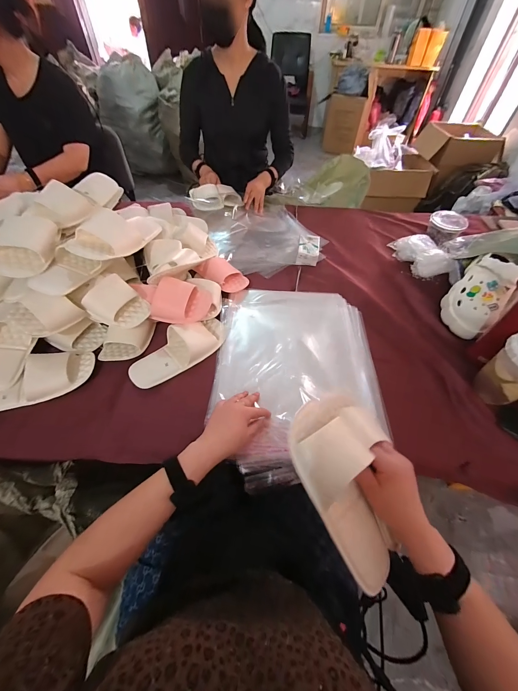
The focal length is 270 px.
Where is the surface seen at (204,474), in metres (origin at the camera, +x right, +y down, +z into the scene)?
(-0.082, 0.193, 0.399)

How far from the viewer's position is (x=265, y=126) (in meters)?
1.13

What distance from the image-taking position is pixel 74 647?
239mm

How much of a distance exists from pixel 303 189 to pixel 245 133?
33.5cm

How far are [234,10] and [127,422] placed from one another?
49.43 inches

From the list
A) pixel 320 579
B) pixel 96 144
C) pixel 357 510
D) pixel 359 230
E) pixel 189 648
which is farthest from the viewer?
pixel 96 144

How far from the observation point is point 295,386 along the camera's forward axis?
58.1 centimetres

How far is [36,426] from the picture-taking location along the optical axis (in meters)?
0.54

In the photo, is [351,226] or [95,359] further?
[351,226]

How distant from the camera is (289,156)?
1.19 meters

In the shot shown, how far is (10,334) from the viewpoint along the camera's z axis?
0.60 metres

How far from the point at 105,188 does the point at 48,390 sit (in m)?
0.55

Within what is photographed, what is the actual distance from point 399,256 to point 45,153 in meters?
1.59

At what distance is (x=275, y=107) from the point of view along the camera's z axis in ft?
3.48

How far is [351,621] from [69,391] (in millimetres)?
665

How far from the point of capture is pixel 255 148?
1187mm

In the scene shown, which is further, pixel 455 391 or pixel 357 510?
pixel 455 391

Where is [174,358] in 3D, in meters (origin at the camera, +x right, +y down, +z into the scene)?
(-0.191, 0.029, 0.600)

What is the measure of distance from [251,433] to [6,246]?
0.66m

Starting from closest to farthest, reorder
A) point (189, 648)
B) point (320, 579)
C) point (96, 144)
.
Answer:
point (189, 648), point (320, 579), point (96, 144)

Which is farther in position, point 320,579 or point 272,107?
point 272,107

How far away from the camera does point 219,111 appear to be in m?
1.08

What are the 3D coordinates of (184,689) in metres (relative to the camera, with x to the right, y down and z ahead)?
(-0.056, 0.257, 0.199)
